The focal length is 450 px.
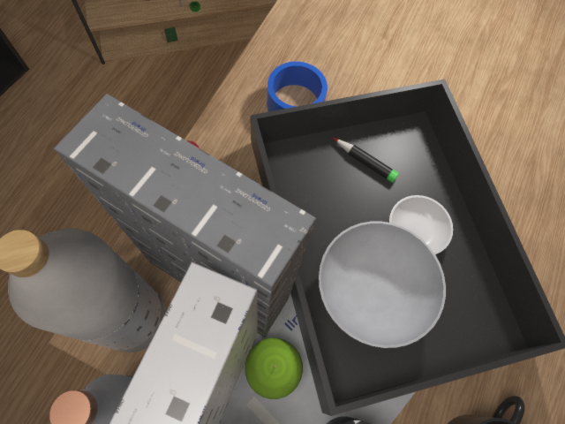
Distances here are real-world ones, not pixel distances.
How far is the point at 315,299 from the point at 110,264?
12.21 inches

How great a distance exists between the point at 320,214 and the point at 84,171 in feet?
1.26

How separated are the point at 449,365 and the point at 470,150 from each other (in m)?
0.30

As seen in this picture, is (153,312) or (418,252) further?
(418,252)

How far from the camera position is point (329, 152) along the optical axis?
69.8cm

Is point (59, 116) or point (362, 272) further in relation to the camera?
point (59, 116)

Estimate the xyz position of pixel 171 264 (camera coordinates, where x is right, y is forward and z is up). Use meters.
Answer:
(-0.125, 0.504, -0.059)

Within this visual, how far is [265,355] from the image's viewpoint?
525mm

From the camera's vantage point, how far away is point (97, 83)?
5.345 feet

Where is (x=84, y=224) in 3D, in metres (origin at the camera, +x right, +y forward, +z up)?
(-0.634, 1.429, -0.041)

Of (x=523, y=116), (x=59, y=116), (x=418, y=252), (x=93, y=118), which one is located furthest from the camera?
(x=59, y=116)

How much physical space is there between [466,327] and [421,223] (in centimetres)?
15.5

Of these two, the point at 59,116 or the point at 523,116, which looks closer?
the point at 523,116

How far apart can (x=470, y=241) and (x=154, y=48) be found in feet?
4.74

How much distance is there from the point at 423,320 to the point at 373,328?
64 millimetres

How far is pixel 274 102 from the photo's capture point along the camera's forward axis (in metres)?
0.68

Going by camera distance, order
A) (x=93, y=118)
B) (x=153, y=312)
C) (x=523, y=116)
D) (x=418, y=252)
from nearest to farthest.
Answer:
(x=93, y=118) < (x=153, y=312) < (x=418, y=252) < (x=523, y=116)

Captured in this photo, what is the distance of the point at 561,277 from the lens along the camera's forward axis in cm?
64.6

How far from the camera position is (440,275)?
577mm

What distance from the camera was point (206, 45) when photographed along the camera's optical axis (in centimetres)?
170.9

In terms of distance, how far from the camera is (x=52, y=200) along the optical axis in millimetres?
1453

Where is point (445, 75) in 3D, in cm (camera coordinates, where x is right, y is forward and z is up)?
(28.1, 77.1, 23.5)

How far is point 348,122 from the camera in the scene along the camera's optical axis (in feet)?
2.31
